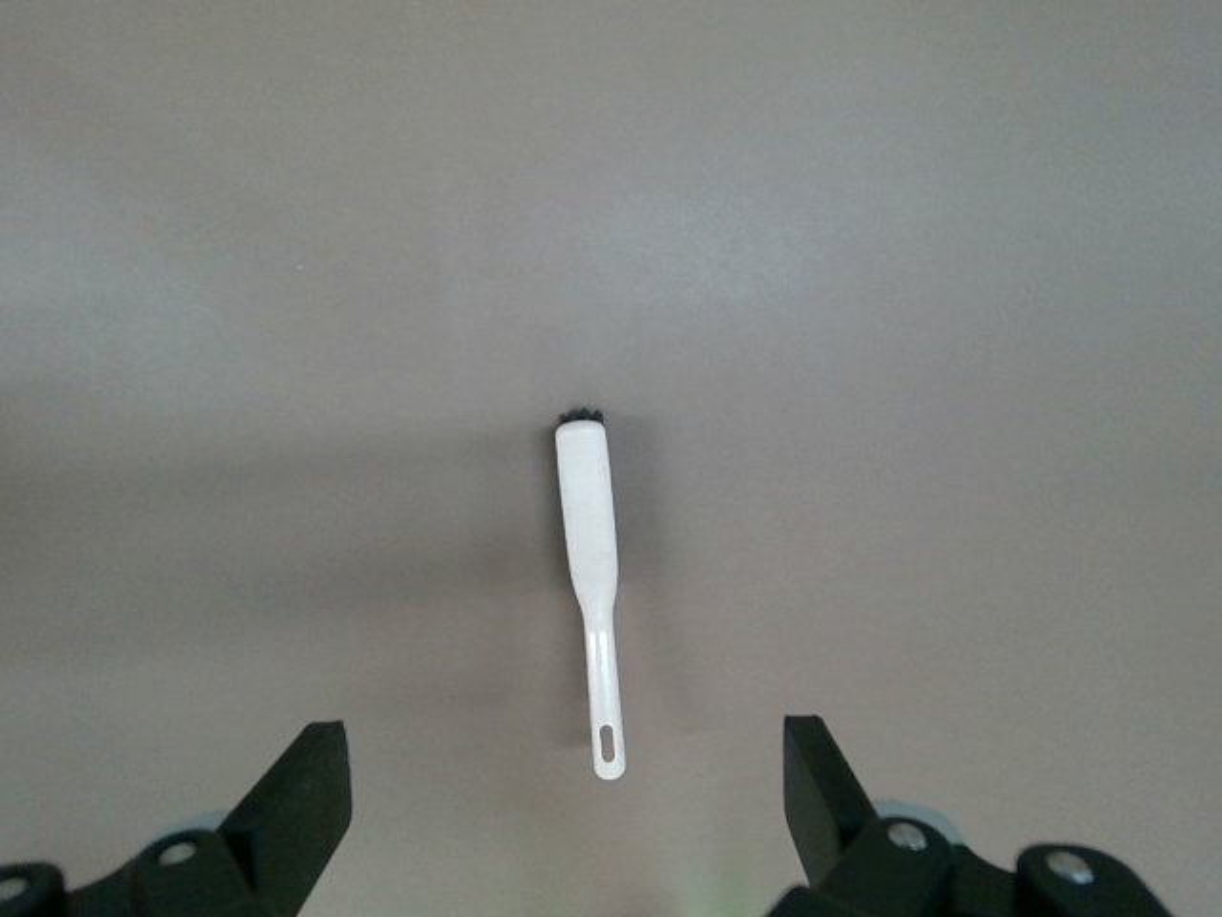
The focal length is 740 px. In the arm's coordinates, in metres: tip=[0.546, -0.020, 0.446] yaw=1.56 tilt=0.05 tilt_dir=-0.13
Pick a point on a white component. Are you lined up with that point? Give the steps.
White component: pixel (583, 459)
Where the gripper would land: (599, 454)
Offset right in the image ≈ -0.012 m
Offset up in the image ≈ -0.004 m
Image right, in the arm's axes = (cos(yaw), sin(yaw)) = (cos(1.56), sin(1.56)) = (0.011, 1.000)
Image up, in the arm's axes = (-sin(yaw), cos(yaw)) = (-1.000, 0.011)
Move = offset right * image right + offset up * image up = -0.012 * (0.011, 1.000) + (-0.004) * (-1.000, 0.011) = (0.004, -0.012) m
Goal = tip + move = (0.546, -0.020) + (0.004, -0.012) = (0.550, -0.032) m
Distance to move = sqrt(0.004^2 + (-0.012)^2) = 0.013 m
Lined up (within 0.02 m)? 0.013 < 0.02, so yes
